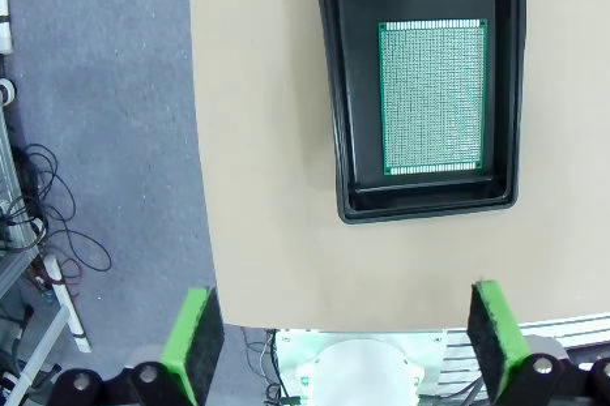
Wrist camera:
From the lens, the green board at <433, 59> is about 0.338m away.
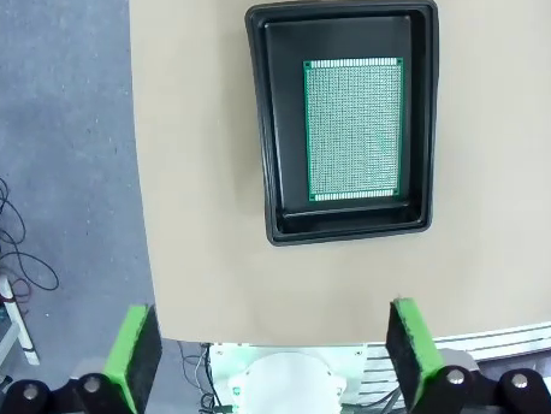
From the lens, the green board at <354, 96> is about 0.339m away.
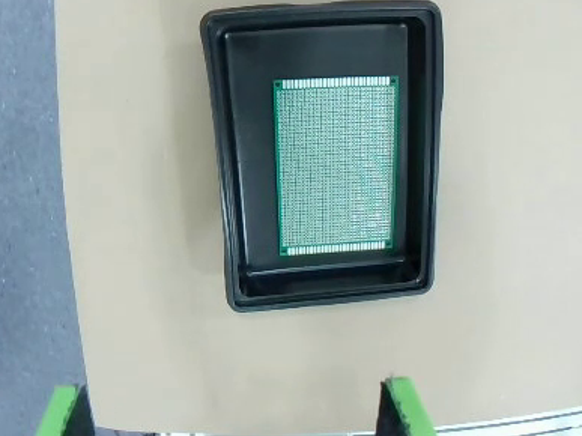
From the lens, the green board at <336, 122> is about 0.338m away.
